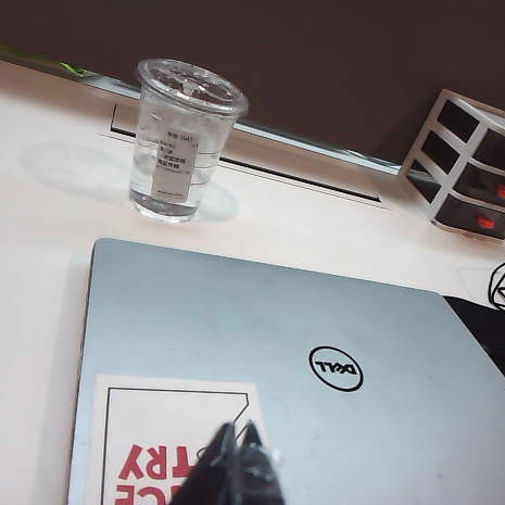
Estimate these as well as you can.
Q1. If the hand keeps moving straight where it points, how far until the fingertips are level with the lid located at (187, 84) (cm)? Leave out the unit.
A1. 35.1

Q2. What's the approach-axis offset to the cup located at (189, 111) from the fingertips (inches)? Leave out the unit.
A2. 12.8

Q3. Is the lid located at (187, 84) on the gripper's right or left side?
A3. left

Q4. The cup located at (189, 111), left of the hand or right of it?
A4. left

